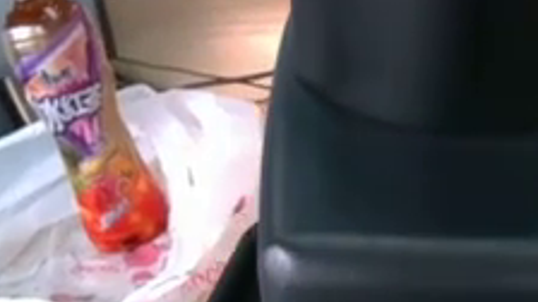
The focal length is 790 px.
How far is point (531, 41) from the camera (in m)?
0.065
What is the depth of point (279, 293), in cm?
6.2
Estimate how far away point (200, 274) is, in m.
0.472
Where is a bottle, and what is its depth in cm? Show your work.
Position in the image: (51, 41)
Endpoints: (39, 118), (114, 87)
Span in pixels = √((114 - 39)² + (118 - 87)²) = 81 px
True span ≈ 5.8 cm
Distance from the camera = focal length · true span / span in pixels = 790 · 5.8 / 81 = 56.6 cm
